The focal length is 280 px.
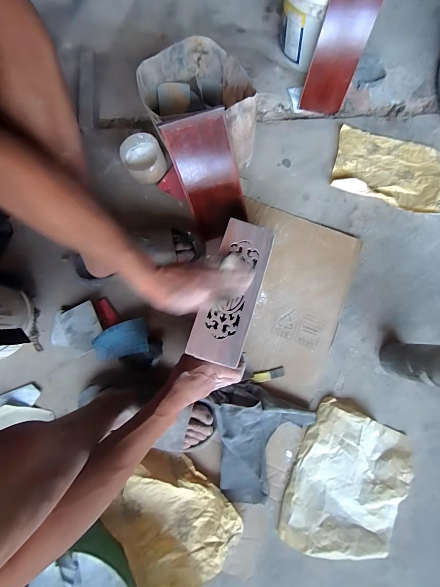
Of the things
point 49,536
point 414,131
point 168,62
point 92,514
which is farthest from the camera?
point 414,131

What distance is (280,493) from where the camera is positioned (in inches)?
22.24

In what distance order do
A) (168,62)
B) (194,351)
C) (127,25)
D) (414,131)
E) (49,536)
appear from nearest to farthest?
(49,536) < (194,351) < (168,62) < (414,131) < (127,25)

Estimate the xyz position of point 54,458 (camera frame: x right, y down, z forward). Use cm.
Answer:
(-16.8, 16.8, 32.1)

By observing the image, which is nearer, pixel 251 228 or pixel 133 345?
pixel 251 228

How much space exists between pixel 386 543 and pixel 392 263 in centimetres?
55.0

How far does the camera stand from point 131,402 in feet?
1.743

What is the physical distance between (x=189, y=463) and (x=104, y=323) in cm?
32.6

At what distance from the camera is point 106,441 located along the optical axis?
0.419m

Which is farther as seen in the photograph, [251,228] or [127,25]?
[127,25]

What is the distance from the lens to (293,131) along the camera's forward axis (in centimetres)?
67.6

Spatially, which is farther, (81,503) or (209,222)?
(209,222)

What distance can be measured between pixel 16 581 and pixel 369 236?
2.497 ft

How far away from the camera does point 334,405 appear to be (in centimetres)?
56.8

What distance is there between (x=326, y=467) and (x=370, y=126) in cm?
81.4

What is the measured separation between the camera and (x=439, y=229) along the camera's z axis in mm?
605

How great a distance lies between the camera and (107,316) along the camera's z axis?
0.623 meters

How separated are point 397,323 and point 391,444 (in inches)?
9.64

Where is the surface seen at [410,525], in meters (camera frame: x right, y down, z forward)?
(0.374, 0.444, 0.546)

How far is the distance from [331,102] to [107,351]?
82.2 centimetres

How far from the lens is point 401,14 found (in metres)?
0.694

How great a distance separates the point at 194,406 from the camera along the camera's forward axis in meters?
0.569

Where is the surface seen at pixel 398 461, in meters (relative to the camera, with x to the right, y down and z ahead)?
(0.356, 0.326, 0.547)
